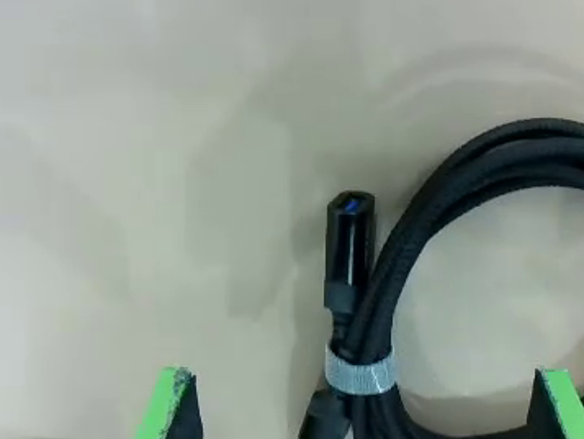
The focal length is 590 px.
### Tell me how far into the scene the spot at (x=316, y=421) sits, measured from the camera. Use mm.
It's about 178 millimetres away.

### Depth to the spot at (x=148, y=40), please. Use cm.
The spot at (x=148, y=40) sits about 14.5 centimetres away.

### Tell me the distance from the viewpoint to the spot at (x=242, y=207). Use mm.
Its depth is about 162 millimetres.

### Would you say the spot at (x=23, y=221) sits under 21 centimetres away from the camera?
yes

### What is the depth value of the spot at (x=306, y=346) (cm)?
That's 17.8 centimetres.

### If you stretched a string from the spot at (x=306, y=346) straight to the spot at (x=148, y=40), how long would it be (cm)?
Close to 10.0 centimetres.

